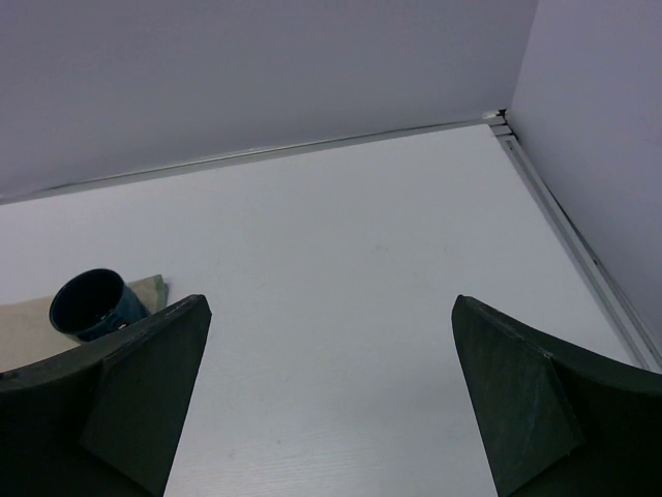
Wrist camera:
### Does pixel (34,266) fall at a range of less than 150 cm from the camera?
yes

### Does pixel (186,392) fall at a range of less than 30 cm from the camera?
yes

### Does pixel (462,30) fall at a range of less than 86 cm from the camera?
yes

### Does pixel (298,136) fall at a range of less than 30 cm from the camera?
no

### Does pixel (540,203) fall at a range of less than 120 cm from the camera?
yes

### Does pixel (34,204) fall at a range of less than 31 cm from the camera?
no

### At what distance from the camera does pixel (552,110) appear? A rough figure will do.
The camera is 62 cm from pixel (552,110).

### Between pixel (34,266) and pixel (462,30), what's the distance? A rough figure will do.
Around 76 cm, point to point.

